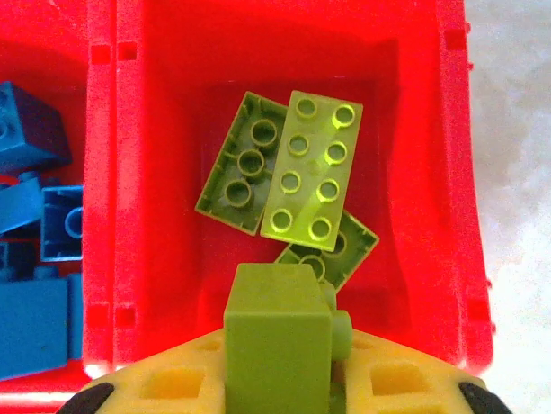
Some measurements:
Which has more distance from the camera: the brick at x=279, y=344 or the spot at pixel x=413, y=114? Tell me briefly.

The spot at pixel x=413, y=114 is farther.

Checking: how far is the blue bricks at x=24, y=128 from my camera right now? Round it. Tell me briefly.

It's roughly 16cm from the lens.

camera to the spot at pixel x=167, y=337 longer than camera to the spot at pixel x=288, y=336?

Yep.

Check which of the spot at pixel x=216, y=18 and the spot at pixel x=413, y=372 is farther from the camera. Tell me briefly.

I think the spot at pixel x=216, y=18.

